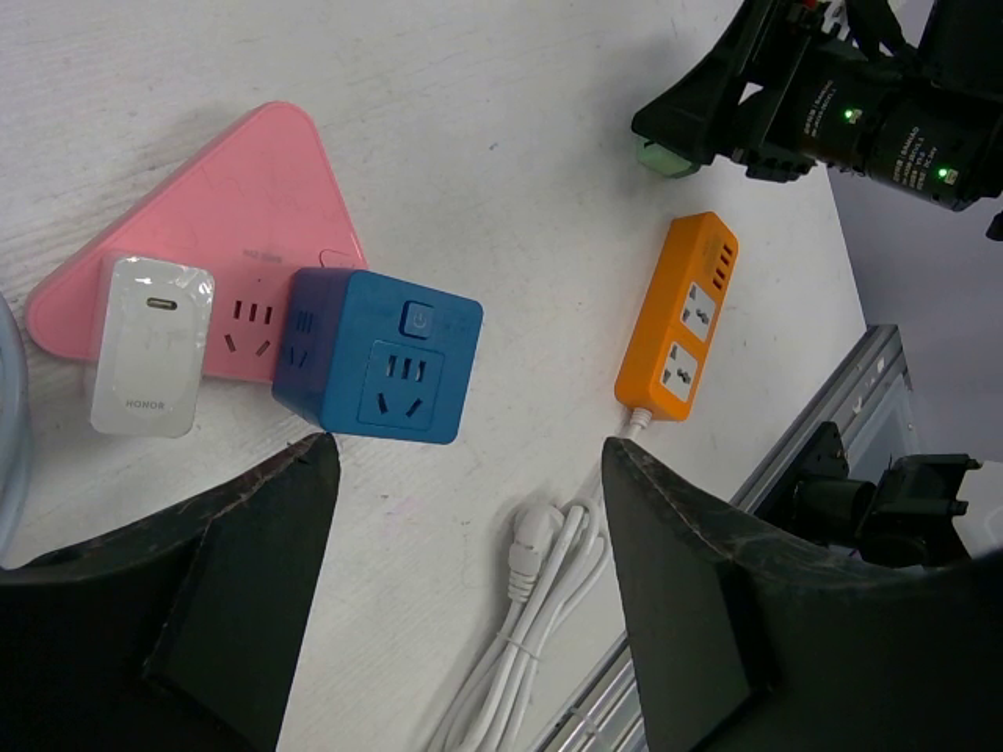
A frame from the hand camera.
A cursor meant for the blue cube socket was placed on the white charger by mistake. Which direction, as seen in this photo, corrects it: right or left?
Right.
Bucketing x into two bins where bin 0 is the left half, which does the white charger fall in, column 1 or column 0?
Column 0.
